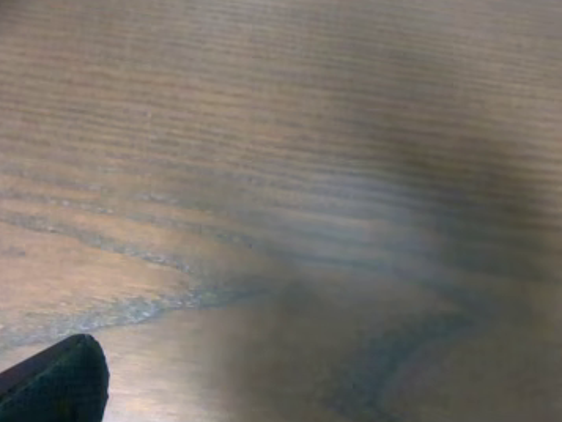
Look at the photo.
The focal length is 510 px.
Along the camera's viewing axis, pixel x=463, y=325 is 18.9 cm out.
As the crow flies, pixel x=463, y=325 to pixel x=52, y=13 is 22.3 cm.
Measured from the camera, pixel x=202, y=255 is 20.0 cm away.
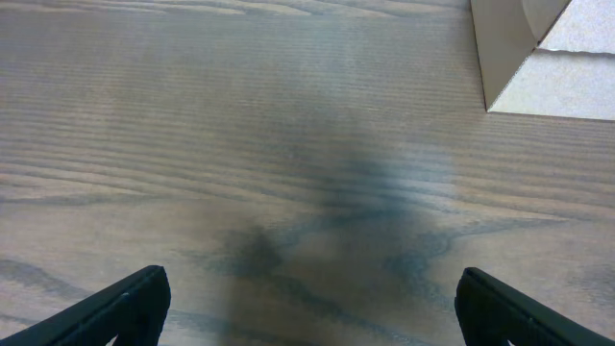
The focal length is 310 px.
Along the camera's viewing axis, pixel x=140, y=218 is 19.9 cm out.
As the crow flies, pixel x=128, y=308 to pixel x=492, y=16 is 28.3 cm.
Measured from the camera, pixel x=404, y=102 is 23.1 cm away.
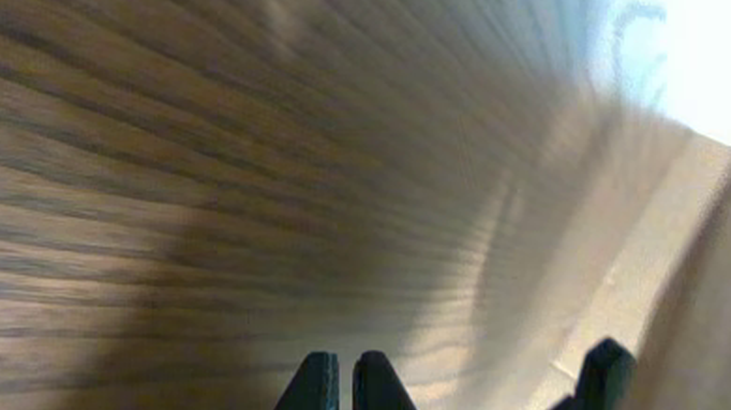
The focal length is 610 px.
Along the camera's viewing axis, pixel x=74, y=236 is 9.8 cm out.
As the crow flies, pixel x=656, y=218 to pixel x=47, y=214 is 92.6 cm.
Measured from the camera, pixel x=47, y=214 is 9.2 cm away.
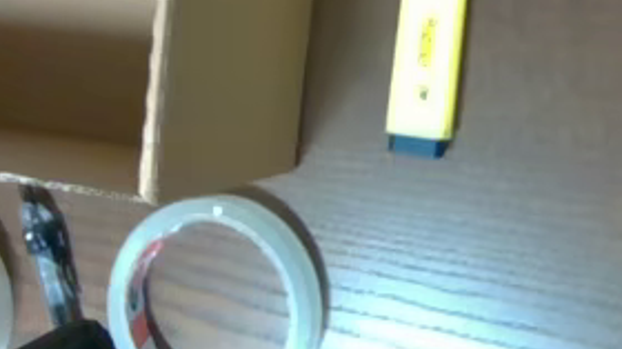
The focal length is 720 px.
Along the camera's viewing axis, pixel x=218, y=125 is 25.1 cm out.
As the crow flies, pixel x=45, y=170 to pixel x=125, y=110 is 8.7 cm.
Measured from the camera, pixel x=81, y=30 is 34.3 cm away.
